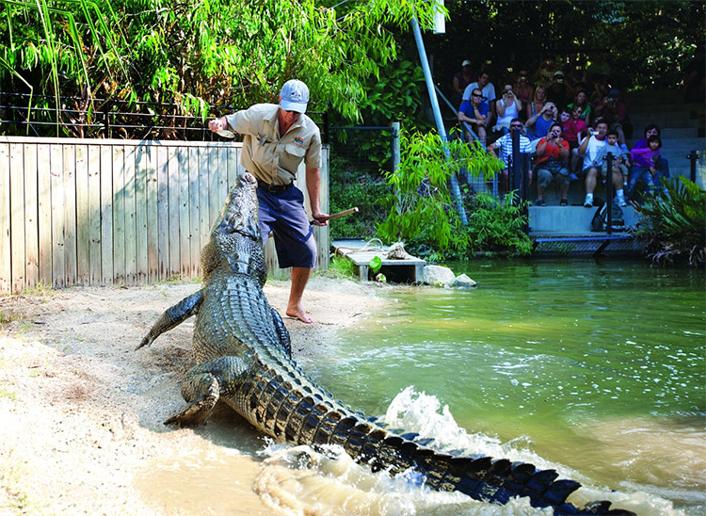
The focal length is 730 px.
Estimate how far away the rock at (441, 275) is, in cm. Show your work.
Edge pixels: (422, 273), (455, 278)
Physical size ≈ 37.4 cm
Apparent size = √((455 - 422)² + (278 - 273)²) = 33 px
Depth = focal length × physical size / apparent size = 730 × 37.4 / 33 = 827.3 cm
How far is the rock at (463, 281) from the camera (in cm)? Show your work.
Edge pixels: (454, 280), (477, 283)
Physical size ≈ 25.5 cm
Apparent size = √((477 - 454)² + (283 - 280)²) = 23 px
Depth = focal length × physical size / apparent size = 730 × 25.5 / 23 = 809.3 cm
